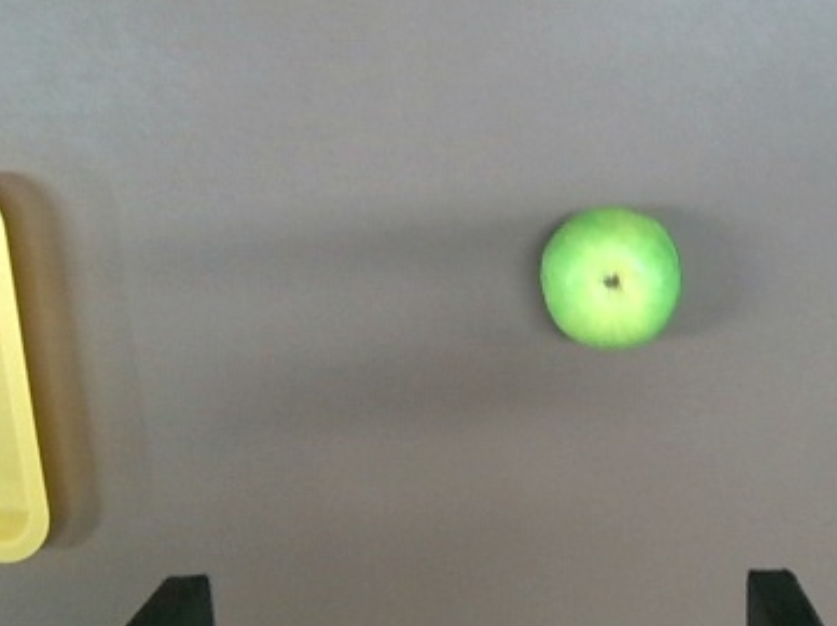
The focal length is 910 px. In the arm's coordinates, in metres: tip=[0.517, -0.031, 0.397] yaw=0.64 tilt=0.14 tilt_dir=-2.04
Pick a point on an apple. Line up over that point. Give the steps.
Apple: at (611, 262)
Spot straight below the gripper: (591, 263)
Gap right in the image: about 0.011 m
Gap up in the image: about 0.001 m
Image right, in the arm's axes = (cos(yaw), sin(yaw)) = (cos(0.64), sin(0.64)) = (0.802, 0.597)
Image up, in the arm's axes = (-sin(yaw), cos(yaw)) = (-0.597, 0.802)
Move = gap right * image right + gap up * image up = 0.011 * (0.802, 0.597) + 0.001 * (-0.597, 0.802) = (0.008, 0.007) m
Goal = tip + move = (0.517, -0.031) + (0.008, 0.007) = (0.525, -0.024) m
Distance to move = sqrt(0.008^2 + 0.007^2) = 0.011 m
Lined up before the move (within 0.02 m)? 0.011 < 0.02, so yes
